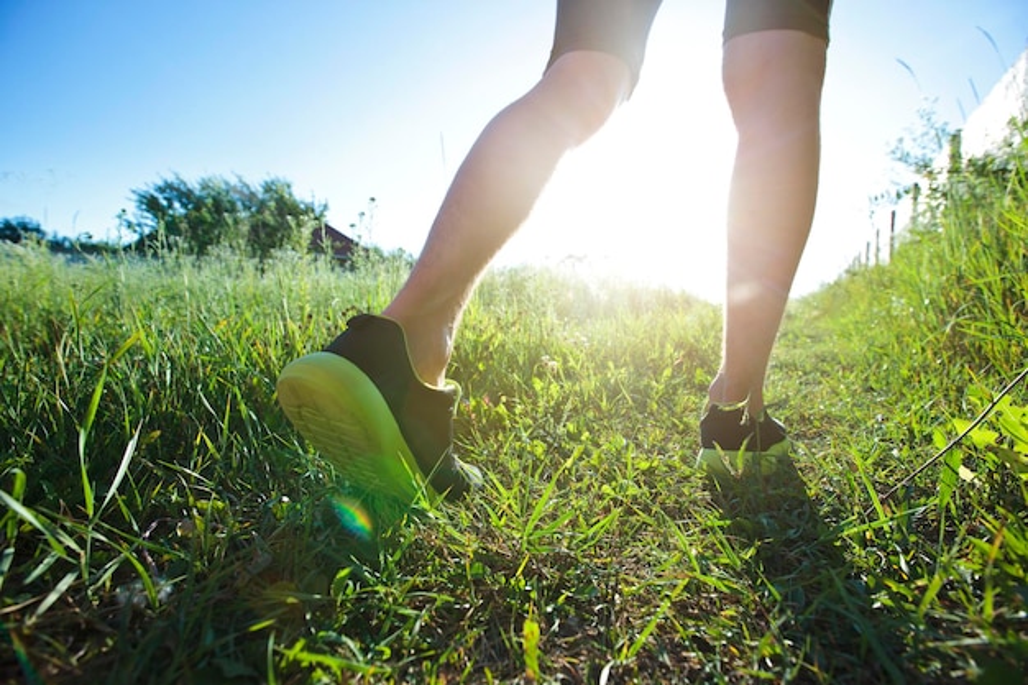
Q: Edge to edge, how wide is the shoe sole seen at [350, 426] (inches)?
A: Around 3.5 inches.
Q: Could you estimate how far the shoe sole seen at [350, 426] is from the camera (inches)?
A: Around 23.9 inches.
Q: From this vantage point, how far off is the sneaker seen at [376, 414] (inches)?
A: Around 23.9 inches.
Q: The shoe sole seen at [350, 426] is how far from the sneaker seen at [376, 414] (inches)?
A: Around 1.2 inches.
